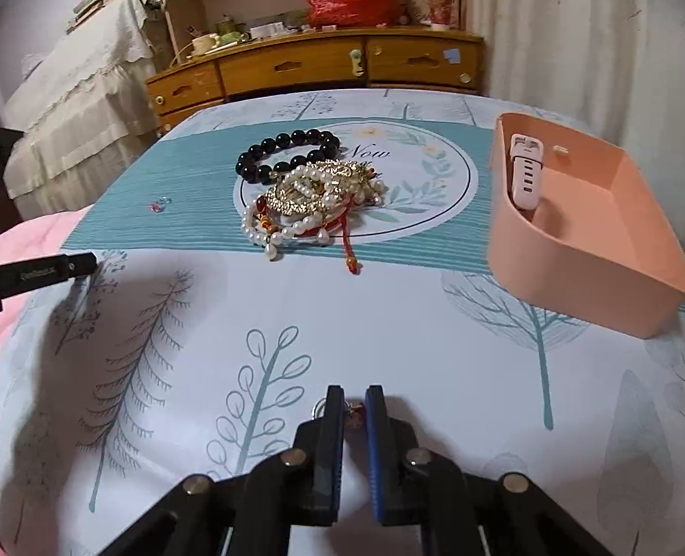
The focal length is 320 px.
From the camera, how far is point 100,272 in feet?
0.700

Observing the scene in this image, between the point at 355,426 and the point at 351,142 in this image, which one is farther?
the point at 351,142

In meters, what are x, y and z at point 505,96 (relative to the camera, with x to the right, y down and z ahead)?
(0.383, -0.451, 0.602)

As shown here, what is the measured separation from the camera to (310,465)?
0.243 ft

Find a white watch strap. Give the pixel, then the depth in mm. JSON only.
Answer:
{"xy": [526, 173], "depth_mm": 147}

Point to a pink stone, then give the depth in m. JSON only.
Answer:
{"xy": [159, 205], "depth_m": 0.264}

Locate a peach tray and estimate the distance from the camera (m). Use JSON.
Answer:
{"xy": [581, 229], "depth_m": 0.185}

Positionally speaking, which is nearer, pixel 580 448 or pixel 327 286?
pixel 580 448

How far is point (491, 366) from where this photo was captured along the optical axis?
130 millimetres

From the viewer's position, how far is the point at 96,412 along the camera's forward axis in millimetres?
131

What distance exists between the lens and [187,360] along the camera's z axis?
5.88 inches

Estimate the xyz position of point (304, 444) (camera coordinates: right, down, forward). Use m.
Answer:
(-0.012, 0.050, 0.085)

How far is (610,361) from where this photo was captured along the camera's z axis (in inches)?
4.72

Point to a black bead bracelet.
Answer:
[285, 156]

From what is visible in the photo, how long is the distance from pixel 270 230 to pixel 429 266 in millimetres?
100

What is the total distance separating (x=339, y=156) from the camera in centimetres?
27.2

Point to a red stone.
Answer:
(352, 413)

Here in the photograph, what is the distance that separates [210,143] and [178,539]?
15.76 inches

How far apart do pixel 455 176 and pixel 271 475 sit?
23.9 cm

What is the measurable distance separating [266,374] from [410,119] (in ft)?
1.030

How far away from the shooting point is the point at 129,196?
0.296m

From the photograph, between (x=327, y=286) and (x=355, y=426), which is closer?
(x=355, y=426)
